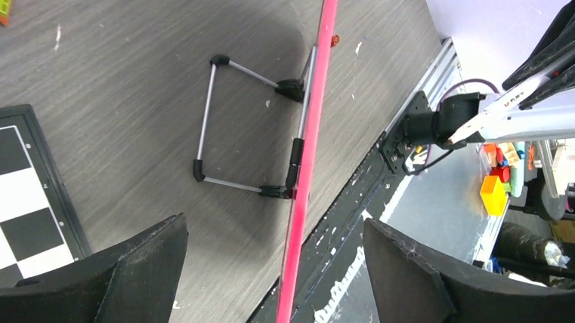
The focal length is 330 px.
> How far is the checkerboard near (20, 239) laterally from where the fingertips are? Reply in plain English.
It comes to 21.1 centimetres left.
> How far forward along the approach axis does the checkerboard sit relative to the gripper's fingertips? Reply in plain English.
Approximately 5.3 centimetres.
